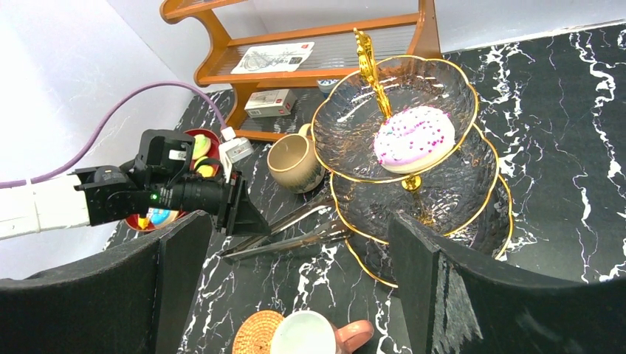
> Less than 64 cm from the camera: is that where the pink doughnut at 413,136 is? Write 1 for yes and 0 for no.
1
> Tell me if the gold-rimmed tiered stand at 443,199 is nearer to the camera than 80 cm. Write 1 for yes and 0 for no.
1
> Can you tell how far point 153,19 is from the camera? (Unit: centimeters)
approximately 84.9 cm
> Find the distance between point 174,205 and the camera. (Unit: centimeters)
approximately 47.9 cm
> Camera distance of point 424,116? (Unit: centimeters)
approximately 26.9 cm
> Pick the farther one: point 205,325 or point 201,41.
point 201,41
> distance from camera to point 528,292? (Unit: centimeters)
approximately 5.4 cm
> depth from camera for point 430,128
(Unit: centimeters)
approximately 25.6 cm
